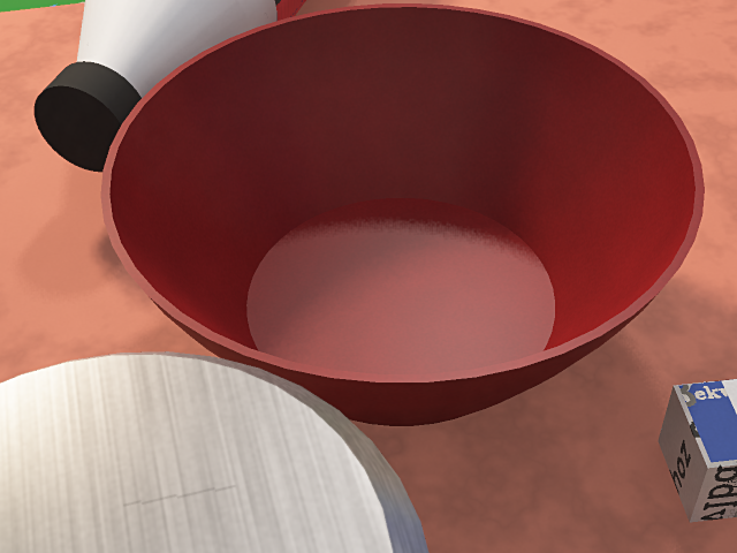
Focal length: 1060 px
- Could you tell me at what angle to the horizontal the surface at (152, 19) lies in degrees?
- Around 34 deg.
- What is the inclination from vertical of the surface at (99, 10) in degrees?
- Around 53 deg.
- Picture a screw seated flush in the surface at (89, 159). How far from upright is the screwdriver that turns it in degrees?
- Around 90 deg.
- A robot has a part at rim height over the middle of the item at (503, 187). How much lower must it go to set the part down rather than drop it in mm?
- Around 49 mm.
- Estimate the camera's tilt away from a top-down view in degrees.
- Around 46 deg.
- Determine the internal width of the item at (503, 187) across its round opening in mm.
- Around 139 mm.
